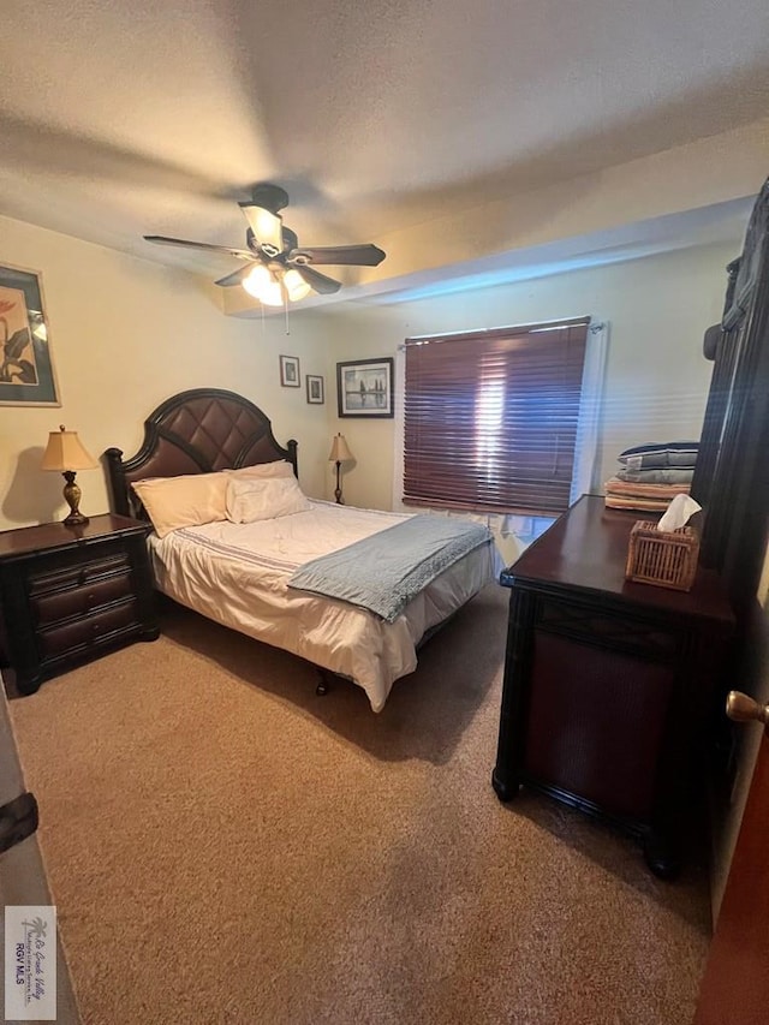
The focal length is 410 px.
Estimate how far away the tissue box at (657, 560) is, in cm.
121.1
